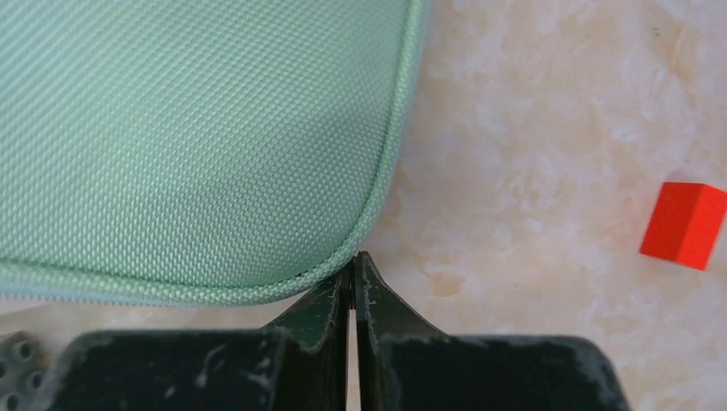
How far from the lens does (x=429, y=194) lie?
21.0 centimetres

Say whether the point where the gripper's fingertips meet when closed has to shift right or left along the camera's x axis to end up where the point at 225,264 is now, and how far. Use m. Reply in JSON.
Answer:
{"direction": "left", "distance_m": 0.037}

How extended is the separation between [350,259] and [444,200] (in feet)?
0.326

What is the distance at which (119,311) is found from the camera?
0.183 metres

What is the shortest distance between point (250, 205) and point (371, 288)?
1.71 inches

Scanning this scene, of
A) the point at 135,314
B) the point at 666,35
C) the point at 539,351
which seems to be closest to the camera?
the point at 539,351

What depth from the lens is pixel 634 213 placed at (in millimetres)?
241

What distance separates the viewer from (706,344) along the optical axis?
0.882ft

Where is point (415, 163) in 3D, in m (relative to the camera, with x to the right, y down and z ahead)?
(0.029, -0.024, 0.206)

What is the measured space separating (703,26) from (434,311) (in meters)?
0.248

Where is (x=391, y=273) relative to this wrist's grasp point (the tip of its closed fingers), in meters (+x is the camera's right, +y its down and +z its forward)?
(0.020, 0.017, 0.062)

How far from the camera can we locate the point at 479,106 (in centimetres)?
20.9

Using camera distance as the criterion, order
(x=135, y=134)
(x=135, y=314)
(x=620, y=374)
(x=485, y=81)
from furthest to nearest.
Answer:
(x=620, y=374), (x=485, y=81), (x=135, y=314), (x=135, y=134)

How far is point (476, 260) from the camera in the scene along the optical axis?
22.1 centimetres

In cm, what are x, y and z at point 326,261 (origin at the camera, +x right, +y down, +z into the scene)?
(-1.2, 1.8, 12.3)

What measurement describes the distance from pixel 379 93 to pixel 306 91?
0.091 ft

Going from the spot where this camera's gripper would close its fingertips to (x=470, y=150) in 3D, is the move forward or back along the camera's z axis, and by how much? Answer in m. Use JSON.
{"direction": "forward", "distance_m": 0.062}

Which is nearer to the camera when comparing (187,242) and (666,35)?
(187,242)

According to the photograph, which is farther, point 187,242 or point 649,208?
point 649,208

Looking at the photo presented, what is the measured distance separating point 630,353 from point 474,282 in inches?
5.36

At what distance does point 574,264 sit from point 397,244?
0.395ft

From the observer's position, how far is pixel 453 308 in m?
0.222

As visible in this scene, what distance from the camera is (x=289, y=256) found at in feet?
0.384

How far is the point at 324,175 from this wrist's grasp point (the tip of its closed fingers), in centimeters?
4.3

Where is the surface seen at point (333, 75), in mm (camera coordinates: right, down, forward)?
(-10, -43, 120)

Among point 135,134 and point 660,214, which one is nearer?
point 135,134

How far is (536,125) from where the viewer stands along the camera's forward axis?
8.58 inches
